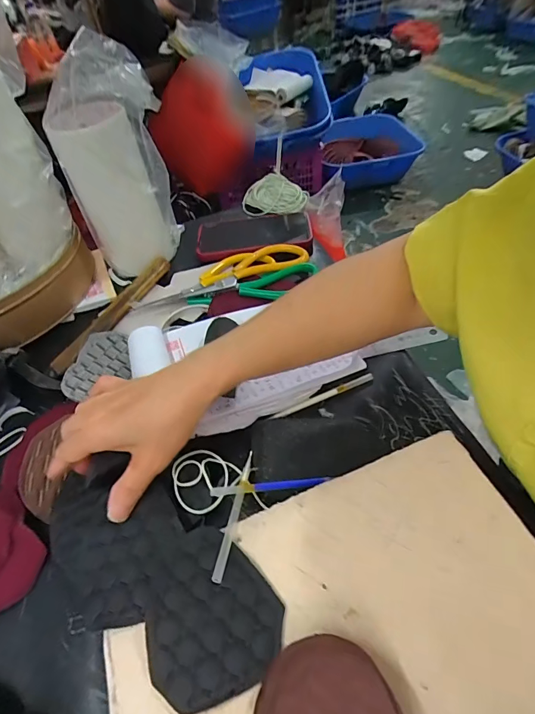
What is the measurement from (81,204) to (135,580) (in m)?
0.439

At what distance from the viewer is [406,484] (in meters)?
0.310

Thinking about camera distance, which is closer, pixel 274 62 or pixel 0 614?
pixel 0 614

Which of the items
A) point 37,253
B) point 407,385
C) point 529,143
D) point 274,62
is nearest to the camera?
point 407,385

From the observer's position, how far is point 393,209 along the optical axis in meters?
2.144

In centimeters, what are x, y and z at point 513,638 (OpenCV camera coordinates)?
(15.0, 17.2, 24.3)

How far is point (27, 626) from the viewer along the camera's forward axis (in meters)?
0.305

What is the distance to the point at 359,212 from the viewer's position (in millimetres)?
2037

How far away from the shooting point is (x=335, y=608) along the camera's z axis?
26.5 cm

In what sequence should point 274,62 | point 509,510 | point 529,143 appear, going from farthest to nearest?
point 529,143
point 274,62
point 509,510

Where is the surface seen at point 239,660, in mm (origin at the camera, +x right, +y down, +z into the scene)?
(-17, 190, 249)

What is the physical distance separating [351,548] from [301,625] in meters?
0.060

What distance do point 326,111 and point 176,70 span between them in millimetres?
656

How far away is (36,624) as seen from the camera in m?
0.304

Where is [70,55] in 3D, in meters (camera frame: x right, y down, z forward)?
(-0.207, -0.317, 0.418)

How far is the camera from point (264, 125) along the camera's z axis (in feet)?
5.552

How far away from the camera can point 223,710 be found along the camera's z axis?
23.8cm

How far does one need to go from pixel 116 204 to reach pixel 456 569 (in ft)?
1.701

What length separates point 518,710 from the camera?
224mm

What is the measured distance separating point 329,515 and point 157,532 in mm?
132

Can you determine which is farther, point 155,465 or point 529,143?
point 529,143

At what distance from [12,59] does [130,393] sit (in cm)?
39.1

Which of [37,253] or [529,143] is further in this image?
[529,143]
